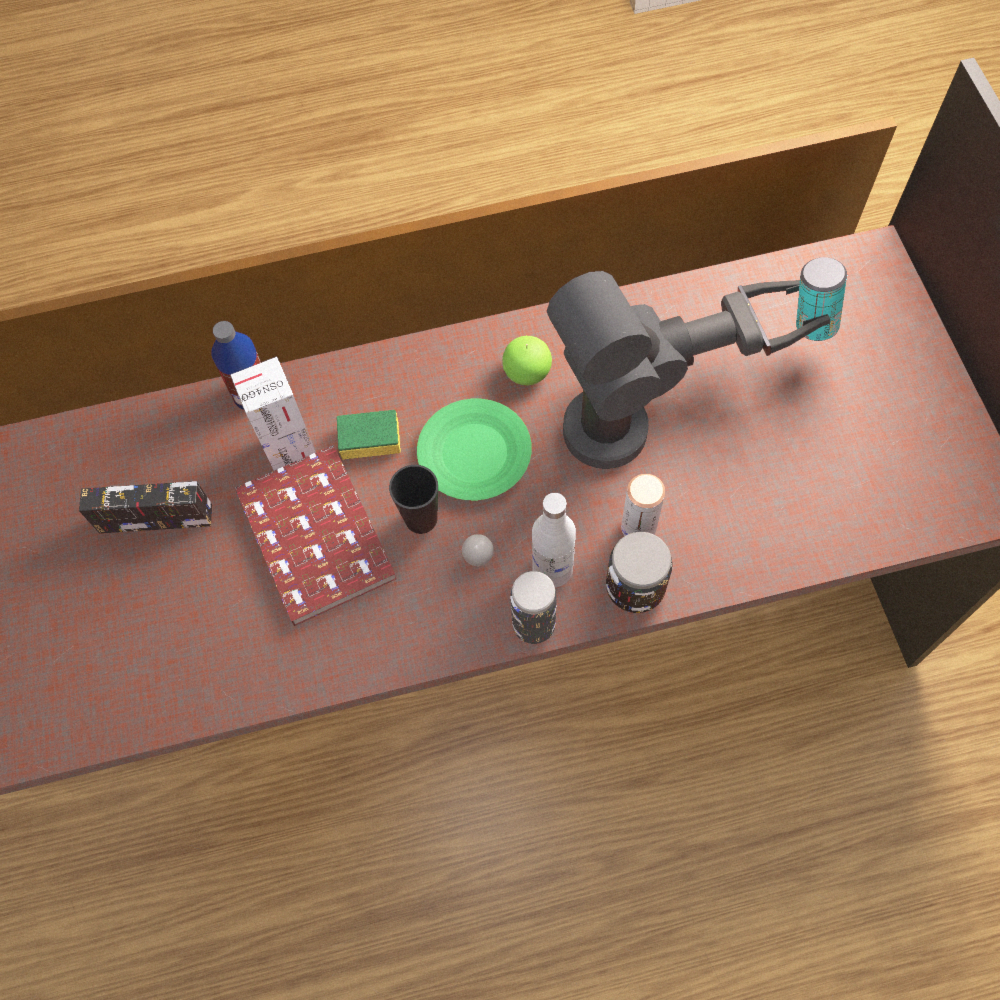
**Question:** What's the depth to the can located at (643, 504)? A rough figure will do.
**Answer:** Approximately 154 centimeters.

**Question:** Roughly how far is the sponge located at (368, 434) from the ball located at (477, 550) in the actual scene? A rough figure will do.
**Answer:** Approximately 26 centimeters.

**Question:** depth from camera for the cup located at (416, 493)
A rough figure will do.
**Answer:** I'd estimate 166 centimeters.

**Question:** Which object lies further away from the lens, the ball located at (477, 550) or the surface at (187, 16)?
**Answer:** The surface at (187, 16) is the more distant one.

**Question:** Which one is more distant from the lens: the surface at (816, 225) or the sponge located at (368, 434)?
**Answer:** The surface at (816, 225).

